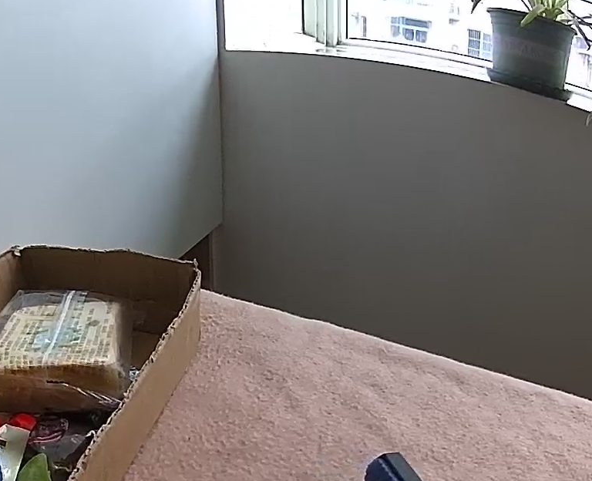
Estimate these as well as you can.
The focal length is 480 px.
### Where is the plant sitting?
The plant is in a dark pot on the windowsill.

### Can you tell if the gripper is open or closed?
No, too little is visible to tell

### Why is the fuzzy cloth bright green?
It's actually pink, not green

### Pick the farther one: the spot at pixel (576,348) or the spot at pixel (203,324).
It's the spot at pixel (576,348).

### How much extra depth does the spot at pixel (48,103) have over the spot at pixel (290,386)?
11.0 cm farther.

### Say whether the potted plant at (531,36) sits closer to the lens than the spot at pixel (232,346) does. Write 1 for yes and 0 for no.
0

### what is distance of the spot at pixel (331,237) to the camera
It's 81.4 cm away.

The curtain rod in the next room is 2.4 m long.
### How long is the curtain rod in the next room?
2.4 m

